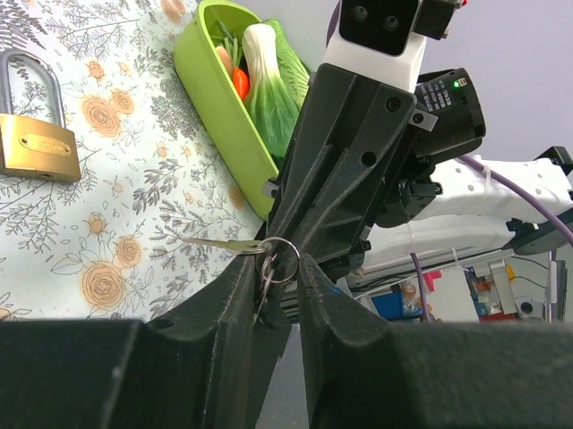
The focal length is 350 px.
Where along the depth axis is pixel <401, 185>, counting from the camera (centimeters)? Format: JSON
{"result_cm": 31.8}
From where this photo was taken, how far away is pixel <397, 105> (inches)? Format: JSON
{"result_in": 7.5}
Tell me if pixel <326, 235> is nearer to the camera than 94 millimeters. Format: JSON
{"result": false}
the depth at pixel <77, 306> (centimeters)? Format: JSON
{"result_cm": 26.9}
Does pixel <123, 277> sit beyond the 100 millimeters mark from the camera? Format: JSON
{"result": true}
